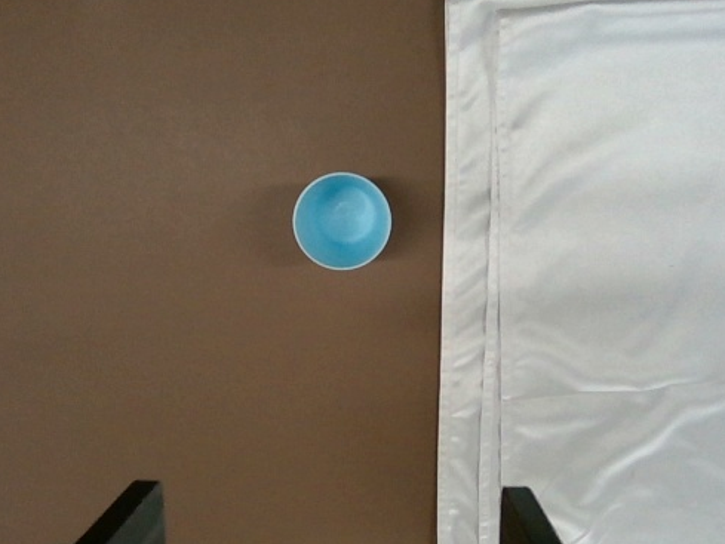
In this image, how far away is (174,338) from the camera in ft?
1.825

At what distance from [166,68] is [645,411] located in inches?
21.85

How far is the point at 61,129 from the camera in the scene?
0.527 metres

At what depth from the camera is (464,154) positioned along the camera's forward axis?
0.522 metres

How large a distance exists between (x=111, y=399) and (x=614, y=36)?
22.71 inches

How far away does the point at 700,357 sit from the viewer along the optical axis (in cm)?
54.7

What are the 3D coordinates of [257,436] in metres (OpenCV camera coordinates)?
(-0.105, 0.165, 0.570)

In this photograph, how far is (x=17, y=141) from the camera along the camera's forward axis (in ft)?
1.738

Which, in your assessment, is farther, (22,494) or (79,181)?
(22,494)

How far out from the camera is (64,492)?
58.4cm

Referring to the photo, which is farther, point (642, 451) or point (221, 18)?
point (642, 451)

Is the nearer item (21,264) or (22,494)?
(21,264)

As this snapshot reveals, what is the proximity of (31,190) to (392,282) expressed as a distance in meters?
0.346

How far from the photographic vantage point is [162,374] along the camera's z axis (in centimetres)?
56.2

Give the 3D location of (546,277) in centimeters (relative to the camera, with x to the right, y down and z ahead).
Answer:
(17.3, 0.6, 53.7)

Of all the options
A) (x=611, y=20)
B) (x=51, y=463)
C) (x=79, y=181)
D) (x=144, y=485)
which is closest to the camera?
(x=144, y=485)

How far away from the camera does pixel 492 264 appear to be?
535 mm

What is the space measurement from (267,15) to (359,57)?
0.087 m

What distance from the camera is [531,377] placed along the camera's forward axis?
0.552 meters

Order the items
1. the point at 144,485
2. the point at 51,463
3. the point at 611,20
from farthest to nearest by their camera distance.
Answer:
the point at 51,463 > the point at 611,20 > the point at 144,485

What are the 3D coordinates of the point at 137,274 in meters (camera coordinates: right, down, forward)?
(-0.214, 0.003, 0.547)

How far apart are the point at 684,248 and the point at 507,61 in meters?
0.238

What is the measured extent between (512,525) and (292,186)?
1.418ft
